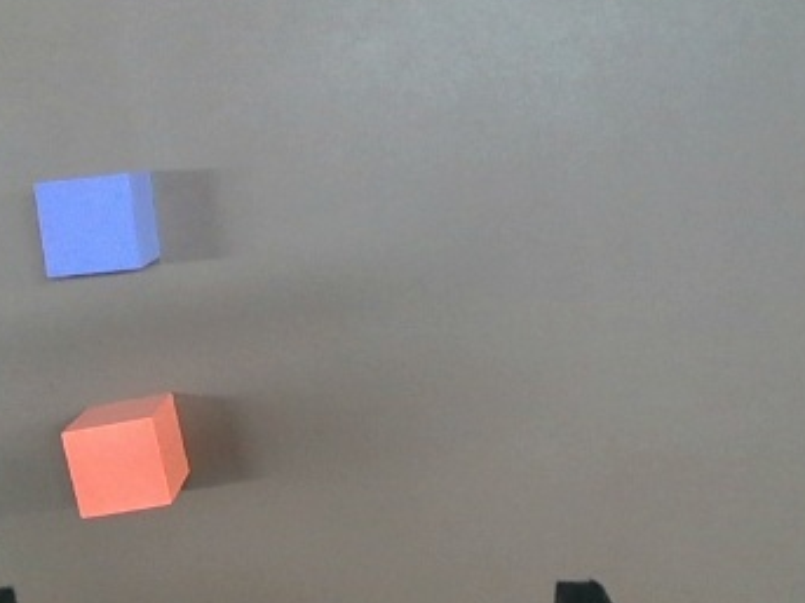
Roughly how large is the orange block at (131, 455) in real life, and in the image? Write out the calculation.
Actual size ≈ 7.5 cm
Endpoints: (70, 467), (183, 446)
Apparent size = sqrt((183 - 70)^2 + (467 - 446)^2) = 115 px
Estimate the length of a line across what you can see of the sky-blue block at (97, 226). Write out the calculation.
Actual size ≈ 5.9 cm
Endpoints: (92, 179), (103, 272)
Apparent size = sqrt((103 - 92)^2 + (272 - 179)^2) = 94 px
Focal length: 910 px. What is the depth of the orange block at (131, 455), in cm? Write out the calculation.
Distance from the camera = focal length * actual size / apparent size = 910 * 7.5 / 115 = 59.3 cm
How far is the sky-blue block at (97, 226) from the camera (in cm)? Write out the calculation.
Distance from the camera = focal length * actual size / apparent size = 910 * 5.9 / 94 = 57.1 cm
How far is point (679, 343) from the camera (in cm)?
63.3
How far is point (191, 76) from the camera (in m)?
0.615
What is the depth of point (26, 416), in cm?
65.4
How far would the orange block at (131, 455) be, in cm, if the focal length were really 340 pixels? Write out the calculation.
Distance from the camera = focal length * actual size / apparent size = 340 * 7.5 / 115 = 22.2 cm
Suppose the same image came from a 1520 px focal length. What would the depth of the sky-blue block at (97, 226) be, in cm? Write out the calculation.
Distance from the camera = focal length * actual size / apparent size = 1520 * 5.9 / 94 = 95.4 cm
